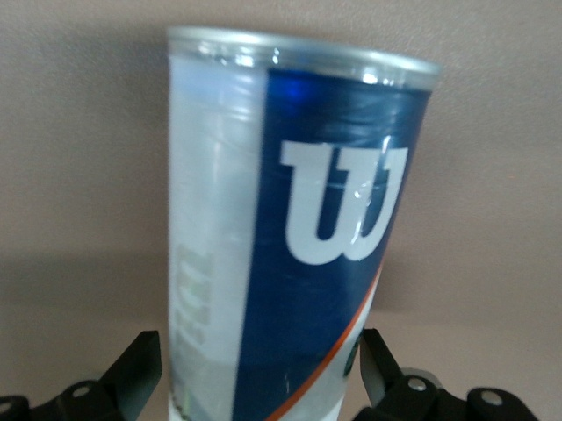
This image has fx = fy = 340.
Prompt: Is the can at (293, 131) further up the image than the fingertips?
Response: yes

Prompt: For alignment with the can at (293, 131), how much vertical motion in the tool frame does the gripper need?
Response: up: 8.9cm

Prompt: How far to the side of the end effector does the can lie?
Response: right: 1.3cm

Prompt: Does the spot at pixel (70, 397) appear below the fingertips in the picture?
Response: yes

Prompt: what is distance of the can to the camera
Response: 9.3cm

